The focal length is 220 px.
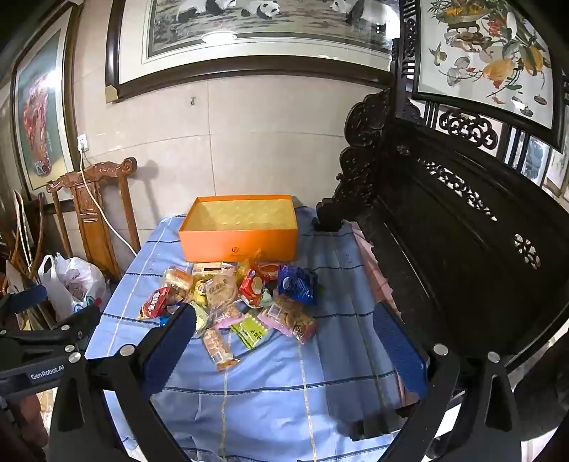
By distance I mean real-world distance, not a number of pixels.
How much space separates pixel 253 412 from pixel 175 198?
0.789 metres

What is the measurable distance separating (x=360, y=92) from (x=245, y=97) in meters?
0.376

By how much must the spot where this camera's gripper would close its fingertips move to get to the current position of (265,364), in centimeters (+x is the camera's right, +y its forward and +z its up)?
(-4.4, 26.4, -21.1)

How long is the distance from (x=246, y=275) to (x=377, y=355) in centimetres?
34.8

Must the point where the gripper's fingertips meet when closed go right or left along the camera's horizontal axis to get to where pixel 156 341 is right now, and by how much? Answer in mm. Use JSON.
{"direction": "left", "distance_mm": 53}

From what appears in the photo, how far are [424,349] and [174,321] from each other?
10.7cm

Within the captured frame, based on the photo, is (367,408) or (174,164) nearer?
(367,408)

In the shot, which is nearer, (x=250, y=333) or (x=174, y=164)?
(x=250, y=333)

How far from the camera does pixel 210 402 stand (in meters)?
0.313

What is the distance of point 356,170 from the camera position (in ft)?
2.142

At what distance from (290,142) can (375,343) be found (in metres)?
0.647

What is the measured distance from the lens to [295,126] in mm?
654

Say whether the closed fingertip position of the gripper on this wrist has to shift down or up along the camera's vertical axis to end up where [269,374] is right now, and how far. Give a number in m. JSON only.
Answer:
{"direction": "down", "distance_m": 0.226}

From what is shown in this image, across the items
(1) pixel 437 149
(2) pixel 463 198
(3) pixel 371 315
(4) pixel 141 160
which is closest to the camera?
(2) pixel 463 198

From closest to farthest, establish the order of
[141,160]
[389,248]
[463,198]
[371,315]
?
[463,198], [371,315], [389,248], [141,160]

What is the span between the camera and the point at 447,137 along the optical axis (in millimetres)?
320

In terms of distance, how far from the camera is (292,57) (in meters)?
0.485

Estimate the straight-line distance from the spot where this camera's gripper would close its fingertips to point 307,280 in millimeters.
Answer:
383

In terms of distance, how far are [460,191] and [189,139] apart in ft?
2.619

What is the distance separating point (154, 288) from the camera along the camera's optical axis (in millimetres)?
532

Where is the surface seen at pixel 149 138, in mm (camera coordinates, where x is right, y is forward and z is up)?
(-510, 636, 382)

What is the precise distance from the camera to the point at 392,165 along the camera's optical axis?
1.876 feet

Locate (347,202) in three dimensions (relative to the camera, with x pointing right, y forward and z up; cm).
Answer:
(20.8, 72.4, 13.2)

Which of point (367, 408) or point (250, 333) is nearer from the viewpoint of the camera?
point (367, 408)

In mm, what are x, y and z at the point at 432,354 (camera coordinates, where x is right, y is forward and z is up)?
(56, 62, -43)

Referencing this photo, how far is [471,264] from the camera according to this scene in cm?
28.3

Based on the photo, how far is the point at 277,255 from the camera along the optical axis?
634 millimetres
